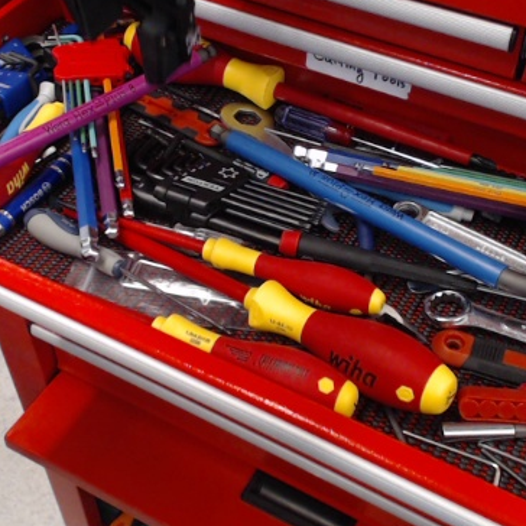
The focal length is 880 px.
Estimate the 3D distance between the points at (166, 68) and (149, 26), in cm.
4.0
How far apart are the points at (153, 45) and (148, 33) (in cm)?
0.6
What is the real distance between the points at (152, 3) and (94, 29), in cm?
8.6
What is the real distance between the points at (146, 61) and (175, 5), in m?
0.045
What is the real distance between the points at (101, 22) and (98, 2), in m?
0.015
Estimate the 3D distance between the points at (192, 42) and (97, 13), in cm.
8.2
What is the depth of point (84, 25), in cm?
47.9
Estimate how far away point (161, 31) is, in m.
0.424
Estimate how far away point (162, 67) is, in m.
0.445
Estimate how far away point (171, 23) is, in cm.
42.5
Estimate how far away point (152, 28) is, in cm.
42.5
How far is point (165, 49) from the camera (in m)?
0.435
